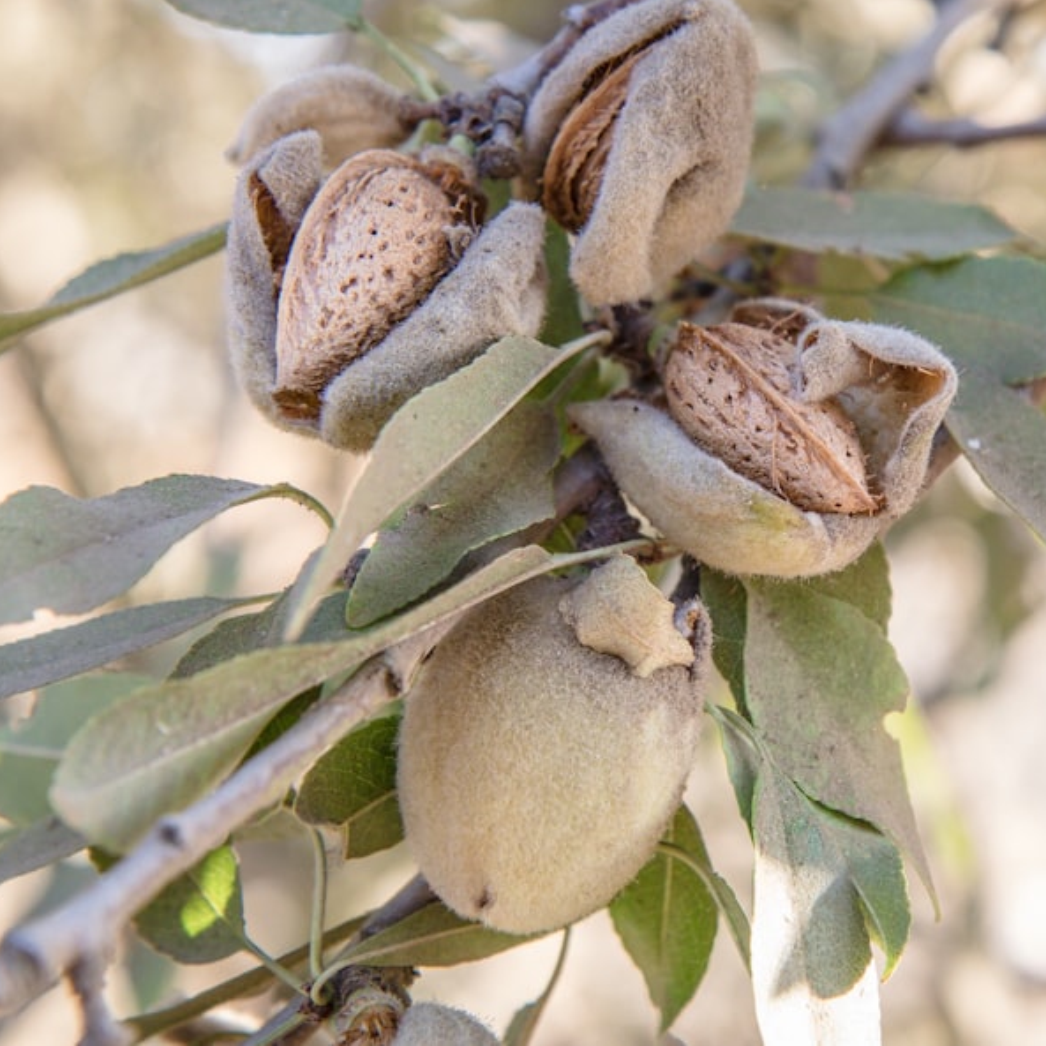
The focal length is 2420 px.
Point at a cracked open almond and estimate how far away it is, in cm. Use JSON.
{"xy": [778, 436], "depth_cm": 27.4}
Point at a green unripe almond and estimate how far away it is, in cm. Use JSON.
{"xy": [549, 750], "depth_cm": 26.3}
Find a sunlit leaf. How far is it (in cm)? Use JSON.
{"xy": [237, 706], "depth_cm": 24.0}
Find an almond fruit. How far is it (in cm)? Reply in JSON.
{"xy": [366, 261], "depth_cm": 27.0}
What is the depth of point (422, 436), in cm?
24.6
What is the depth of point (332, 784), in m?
0.285
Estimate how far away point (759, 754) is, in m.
0.277
